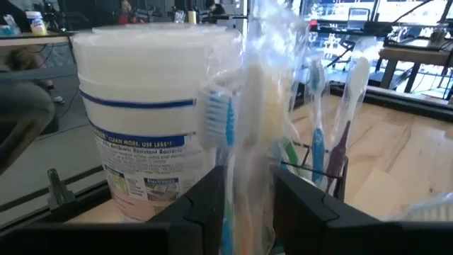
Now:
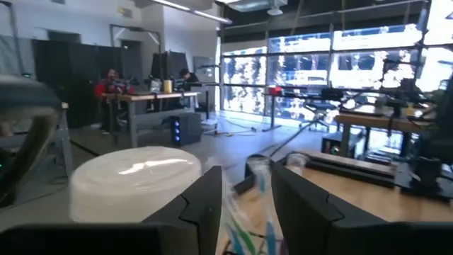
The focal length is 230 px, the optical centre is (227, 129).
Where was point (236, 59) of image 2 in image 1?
out of view
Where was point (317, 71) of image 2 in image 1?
[361, 4]
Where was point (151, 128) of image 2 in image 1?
hidden
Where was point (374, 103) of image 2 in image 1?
[429, 37]
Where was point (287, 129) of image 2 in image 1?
hidden
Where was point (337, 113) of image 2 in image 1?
[383, 48]
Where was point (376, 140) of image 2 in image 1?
[420, 84]
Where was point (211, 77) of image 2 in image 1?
[239, 9]
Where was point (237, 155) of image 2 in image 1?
hidden
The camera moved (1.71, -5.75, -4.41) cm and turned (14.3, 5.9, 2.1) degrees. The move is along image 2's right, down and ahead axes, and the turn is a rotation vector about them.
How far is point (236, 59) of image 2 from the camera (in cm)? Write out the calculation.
Match in image 1: out of view, so can't triangulate
Estimated depth ~ 570.2 cm
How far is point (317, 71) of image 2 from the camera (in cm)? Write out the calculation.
Match in image 1: (361, 4)
Lens distortion: small
With the camera's turn undone = (361, 4) rotated by (-14.3, -5.9, -2.1) degrees = (317, 71)
Disparity in x = 317 - 317 = 0 px, too small to triangulate
Estimated depth ~ 468.7 cm
